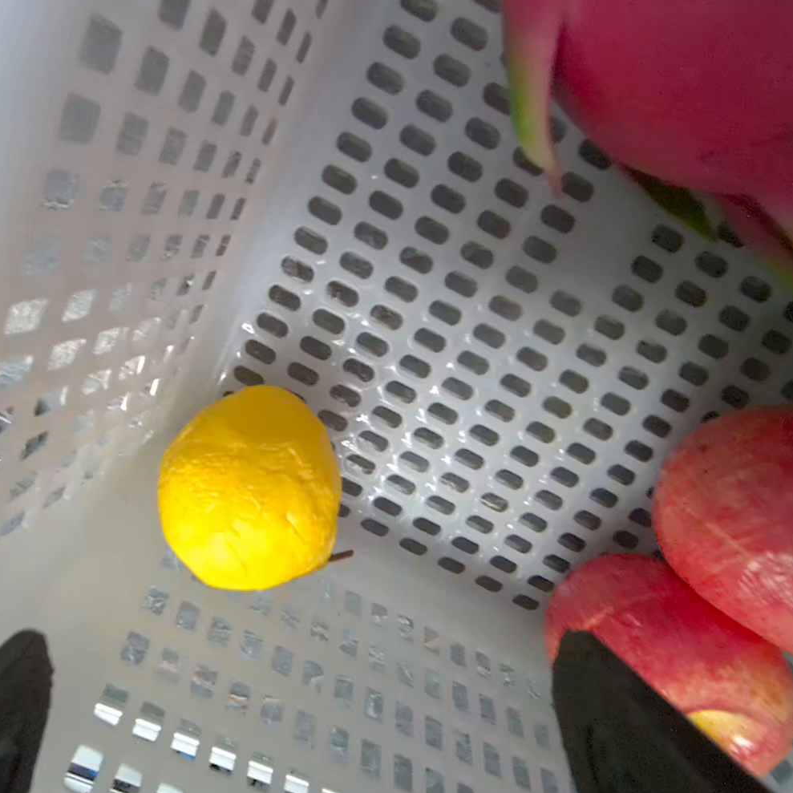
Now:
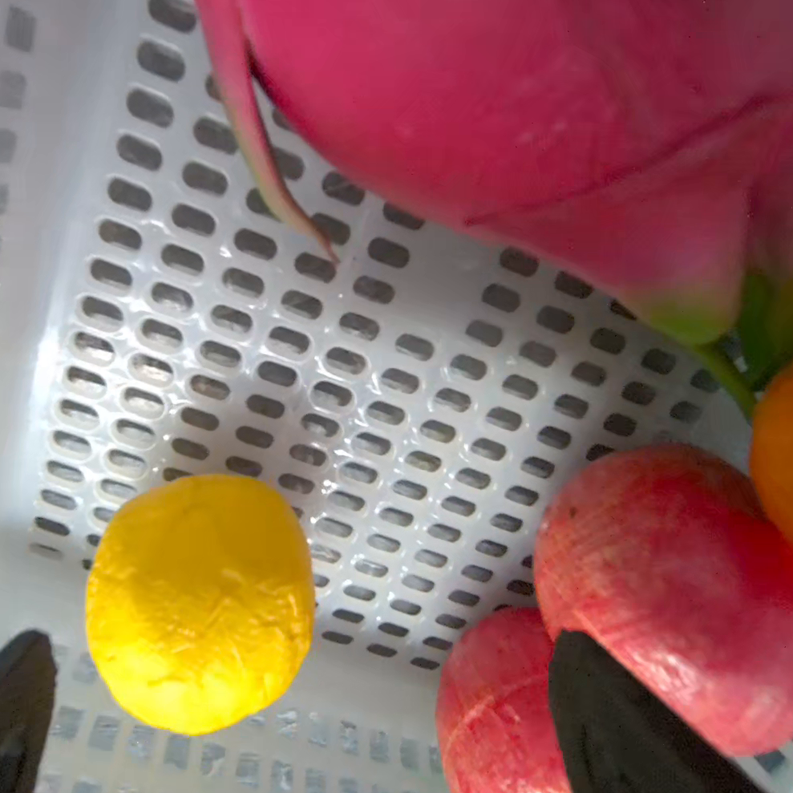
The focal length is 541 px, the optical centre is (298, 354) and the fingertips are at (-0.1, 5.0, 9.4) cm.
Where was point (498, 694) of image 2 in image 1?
[617, 606]
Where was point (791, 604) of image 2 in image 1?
out of view
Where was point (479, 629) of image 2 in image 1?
[586, 568]
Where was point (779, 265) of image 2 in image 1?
out of view
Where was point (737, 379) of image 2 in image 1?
out of view
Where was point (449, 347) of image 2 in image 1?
[595, 307]
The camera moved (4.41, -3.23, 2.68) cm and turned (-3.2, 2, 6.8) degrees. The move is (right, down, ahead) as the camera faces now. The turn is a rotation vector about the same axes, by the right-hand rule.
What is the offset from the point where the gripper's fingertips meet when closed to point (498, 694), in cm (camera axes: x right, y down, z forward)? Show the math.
Same point in image 1: (617, 606)
Lens distortion: small
With the camera's turn undone = (617, 606) rotated by (3.2, -2, -6.8) degrees = (610, 529)
Disparity in y = 529 - 694 = -165 px
Pixels from centre = 529 - 354 = 175 px
Depth = (focal length × move down - pixels from centre × move ahead) / disparity = (541 × (-3.23) - 175 × 2.68) / (-165) = (-1747.43 - 469) / (-165) = -2216.43 / (-165) = 13.4 cm
Right of the camera ≈ 5.0 cm
Down from the camera ≈ 7.9 cm
Offset = (right, down, depth) - fingertips = (5.0, 7.9, 13.4) - (-0.1, 5.0, 9.4) = (5.1, 2.9, 4.0) cm
Between the fingers? no
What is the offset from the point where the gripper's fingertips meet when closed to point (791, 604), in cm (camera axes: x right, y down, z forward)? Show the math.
Same point in image 1: out of view, so can't triangulate
Depth ≈ 10.3 cm
Right of the camera ≈ 9.4 cm
Down from the camera ≈ 4.5 cm
Offset = (right, down, depth) - fingertips = (9.4, 4.5, 10.3) - (-0.1, 5.0, 9.4) = (9.5, -0.5, 0.9) cm
Between the fingers? no
